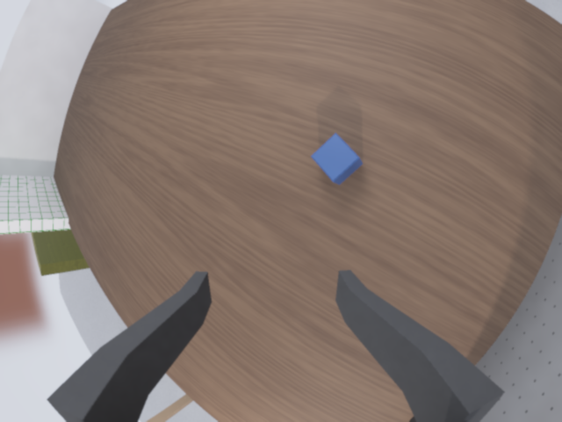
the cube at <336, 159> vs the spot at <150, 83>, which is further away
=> The spot at <150, 83>.
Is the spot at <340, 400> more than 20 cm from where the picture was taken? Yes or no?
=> Yes.
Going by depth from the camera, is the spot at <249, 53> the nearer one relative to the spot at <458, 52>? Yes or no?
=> No.
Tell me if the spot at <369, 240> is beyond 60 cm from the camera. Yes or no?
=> No.
